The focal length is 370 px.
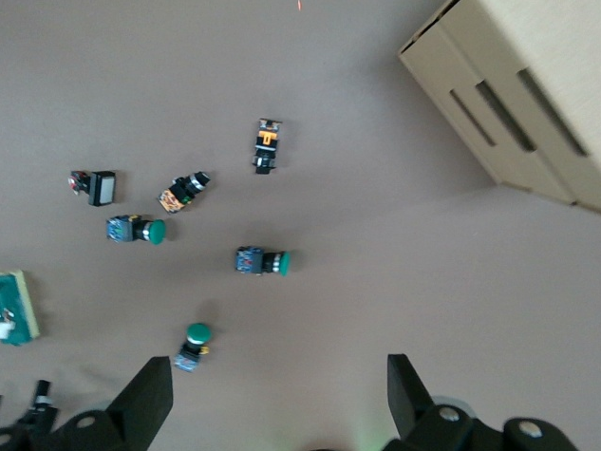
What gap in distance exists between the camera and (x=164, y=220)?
0.57m

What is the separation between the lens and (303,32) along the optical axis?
497mm

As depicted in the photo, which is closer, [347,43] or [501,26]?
[501,26]

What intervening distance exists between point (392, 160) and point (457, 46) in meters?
0.21

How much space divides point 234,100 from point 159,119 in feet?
0.37

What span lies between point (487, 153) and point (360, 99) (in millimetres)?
187

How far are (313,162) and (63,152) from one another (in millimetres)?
378

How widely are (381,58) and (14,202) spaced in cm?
59.7

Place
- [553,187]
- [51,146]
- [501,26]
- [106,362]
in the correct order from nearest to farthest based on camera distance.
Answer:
[501,26], [553,187], [51,146], [106,362]

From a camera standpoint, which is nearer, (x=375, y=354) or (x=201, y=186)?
(x=201, y=186)

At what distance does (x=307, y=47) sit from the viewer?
0.50 m

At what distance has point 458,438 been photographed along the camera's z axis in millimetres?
93

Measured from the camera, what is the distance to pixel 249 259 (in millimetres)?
553

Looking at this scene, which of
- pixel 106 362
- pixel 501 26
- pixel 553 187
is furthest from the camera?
pixel 106 362

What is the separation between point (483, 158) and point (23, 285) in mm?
747

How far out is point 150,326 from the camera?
2.043 feet

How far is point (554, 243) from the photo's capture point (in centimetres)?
55.6

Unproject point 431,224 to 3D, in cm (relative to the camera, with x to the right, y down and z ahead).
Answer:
(20.0, -0.1, 55.7)

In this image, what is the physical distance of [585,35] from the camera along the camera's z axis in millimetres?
260

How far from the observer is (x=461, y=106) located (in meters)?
0.44

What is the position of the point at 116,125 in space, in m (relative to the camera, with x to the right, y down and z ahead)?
(-0.271, -0.147, 0.540)

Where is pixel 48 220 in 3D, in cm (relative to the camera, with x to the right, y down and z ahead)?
(-39.9, -0.7, 58.2)

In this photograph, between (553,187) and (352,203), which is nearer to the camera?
(553,187)
